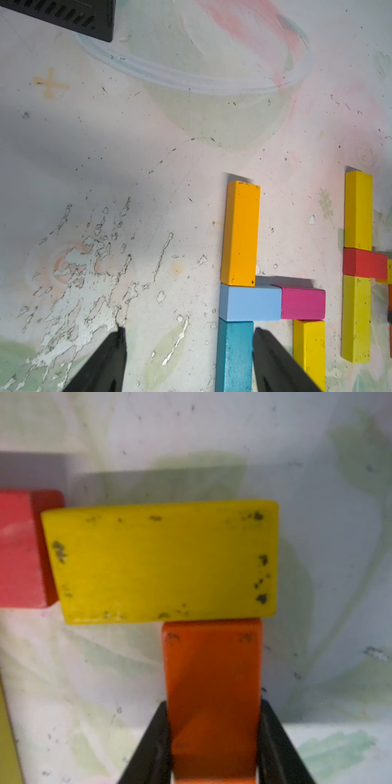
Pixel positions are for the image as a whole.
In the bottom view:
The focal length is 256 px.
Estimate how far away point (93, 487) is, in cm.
7.6
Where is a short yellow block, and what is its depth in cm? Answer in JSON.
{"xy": [163, 561], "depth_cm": 6.6}
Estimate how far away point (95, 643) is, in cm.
8.9
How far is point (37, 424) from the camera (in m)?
0.071
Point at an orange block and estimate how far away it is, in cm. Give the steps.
Location: (212, 664)
Edge pixels: (167, 701), (260, 701)
Size in pixels = 260 - 167 = 93 px
True size ≈ 2.7 cm
Distance = focal length × true size / size in pixels = 256 × 2.7 / 93 = 7.4 cm
